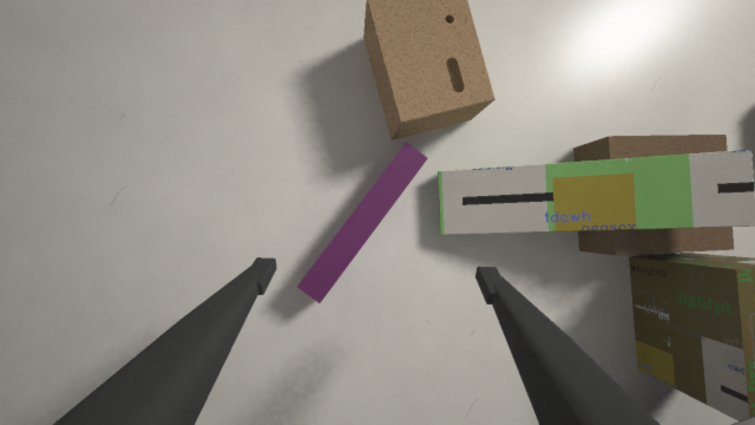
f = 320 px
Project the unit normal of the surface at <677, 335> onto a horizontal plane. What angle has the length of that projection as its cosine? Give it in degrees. 0°
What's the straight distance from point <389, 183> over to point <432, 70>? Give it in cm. 7.3 cm
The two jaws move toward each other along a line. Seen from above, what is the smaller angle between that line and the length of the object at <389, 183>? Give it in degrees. 55°
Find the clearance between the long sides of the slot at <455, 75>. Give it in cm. 0.7 cm
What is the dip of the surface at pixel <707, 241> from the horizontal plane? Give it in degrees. 0°
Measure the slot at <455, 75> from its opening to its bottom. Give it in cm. 0.4 cm
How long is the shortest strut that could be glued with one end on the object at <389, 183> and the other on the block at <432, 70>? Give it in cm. 0.7 cm
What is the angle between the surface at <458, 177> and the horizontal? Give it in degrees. 18°
